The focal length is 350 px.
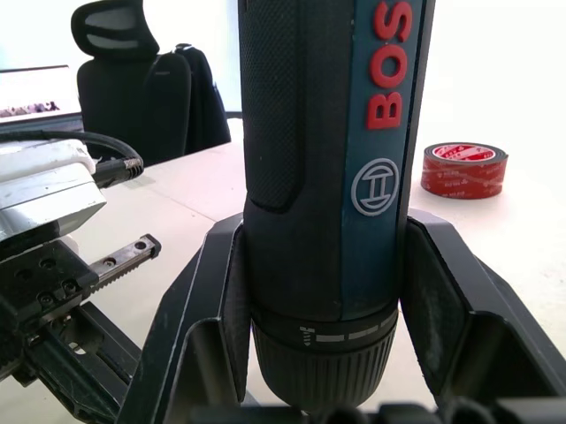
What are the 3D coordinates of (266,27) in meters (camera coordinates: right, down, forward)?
(-0.003, -0.032, 0.061)

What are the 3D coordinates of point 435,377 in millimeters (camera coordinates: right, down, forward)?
(29, 32, 67)

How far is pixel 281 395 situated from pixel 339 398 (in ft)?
0.050

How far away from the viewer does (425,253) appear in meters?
0.071

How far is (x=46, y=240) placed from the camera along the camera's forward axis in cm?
14.7

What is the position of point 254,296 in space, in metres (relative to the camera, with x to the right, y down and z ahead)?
(-0.007, 0.021, 0.084)

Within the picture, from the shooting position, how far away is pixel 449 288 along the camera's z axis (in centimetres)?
6.1

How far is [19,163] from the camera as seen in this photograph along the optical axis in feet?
0.342

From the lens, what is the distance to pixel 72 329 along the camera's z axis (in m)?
0.160

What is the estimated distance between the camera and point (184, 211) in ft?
1.695

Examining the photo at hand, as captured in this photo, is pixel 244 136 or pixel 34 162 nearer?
pixel 244 136

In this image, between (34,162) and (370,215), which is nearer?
(370,215)

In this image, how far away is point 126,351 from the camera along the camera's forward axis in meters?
0.152

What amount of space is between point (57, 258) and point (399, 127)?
5.97 inches

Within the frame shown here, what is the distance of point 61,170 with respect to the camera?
11.4 centimetres

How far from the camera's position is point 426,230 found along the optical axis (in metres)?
0.073

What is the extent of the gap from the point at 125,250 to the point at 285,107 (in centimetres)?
15.2

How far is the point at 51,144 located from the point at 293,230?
89mm

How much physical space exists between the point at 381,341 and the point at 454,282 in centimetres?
2.8

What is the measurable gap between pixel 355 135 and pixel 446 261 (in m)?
0.029
